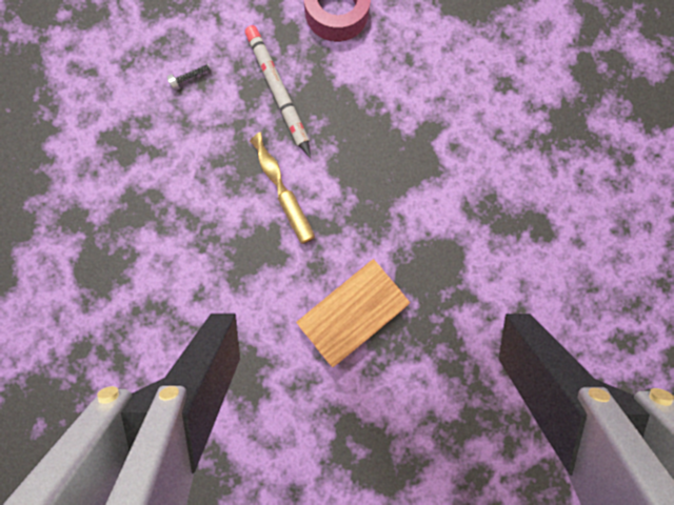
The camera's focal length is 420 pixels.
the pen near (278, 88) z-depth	31.7 centimeters
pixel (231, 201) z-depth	31.9 centimeters
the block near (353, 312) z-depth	29.2 centimeters
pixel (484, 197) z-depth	32.4 centimeters
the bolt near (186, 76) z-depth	31.8 centimeters
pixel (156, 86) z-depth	32.5 centimeters
